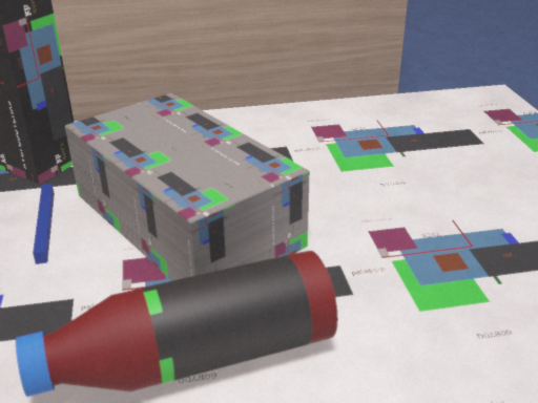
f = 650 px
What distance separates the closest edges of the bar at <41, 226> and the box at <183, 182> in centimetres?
1.9
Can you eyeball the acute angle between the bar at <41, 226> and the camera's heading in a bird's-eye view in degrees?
12
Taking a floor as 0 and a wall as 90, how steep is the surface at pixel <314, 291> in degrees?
42
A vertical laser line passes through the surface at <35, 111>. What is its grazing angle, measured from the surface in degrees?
0
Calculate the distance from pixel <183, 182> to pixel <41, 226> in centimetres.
12.3
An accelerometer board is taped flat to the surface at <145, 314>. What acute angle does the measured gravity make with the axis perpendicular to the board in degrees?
22
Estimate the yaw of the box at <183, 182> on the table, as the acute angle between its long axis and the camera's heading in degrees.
39
